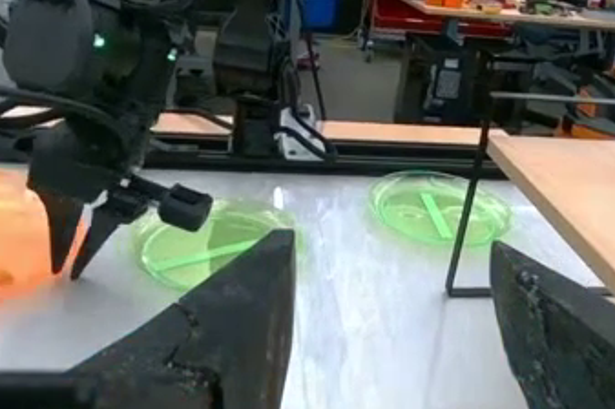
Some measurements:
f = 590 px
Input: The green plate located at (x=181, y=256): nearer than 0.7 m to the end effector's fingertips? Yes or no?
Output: yes
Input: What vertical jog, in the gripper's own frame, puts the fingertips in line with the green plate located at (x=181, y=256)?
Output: 0.204 m down
